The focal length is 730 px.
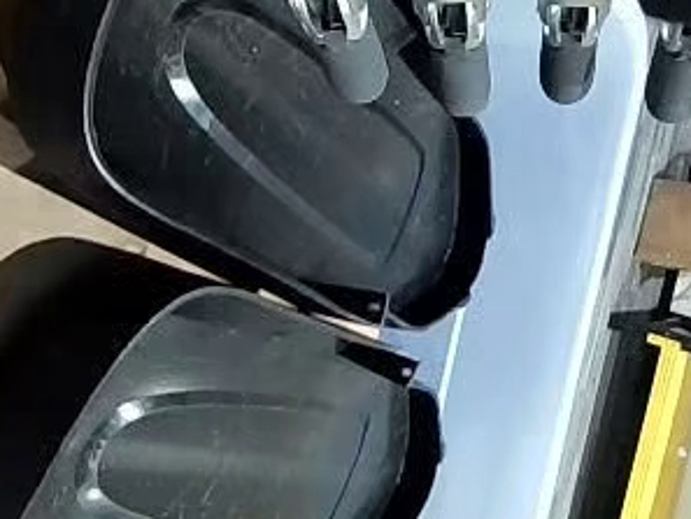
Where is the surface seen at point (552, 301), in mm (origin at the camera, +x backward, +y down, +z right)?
(-378, 23, 111)

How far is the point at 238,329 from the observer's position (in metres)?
0.290

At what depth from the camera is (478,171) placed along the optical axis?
0.376 meters

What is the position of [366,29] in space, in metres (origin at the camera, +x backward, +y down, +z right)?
(-0.163, -0.051, 0.005)

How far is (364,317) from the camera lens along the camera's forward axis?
0.341 m

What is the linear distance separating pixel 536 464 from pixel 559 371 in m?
0.052

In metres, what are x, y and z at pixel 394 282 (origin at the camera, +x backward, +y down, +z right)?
(-0.357, 0.011, 0.024)

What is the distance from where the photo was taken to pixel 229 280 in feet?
0.910

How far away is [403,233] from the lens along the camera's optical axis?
13.94 inches

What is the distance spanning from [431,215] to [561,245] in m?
0.074

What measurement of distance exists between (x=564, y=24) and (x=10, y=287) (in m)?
0.166

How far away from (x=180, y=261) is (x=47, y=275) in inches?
1.62

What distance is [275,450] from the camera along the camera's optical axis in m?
0.322

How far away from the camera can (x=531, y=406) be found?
38.4cm

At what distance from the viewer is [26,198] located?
22.3cm

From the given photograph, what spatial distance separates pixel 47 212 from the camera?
0.751ft
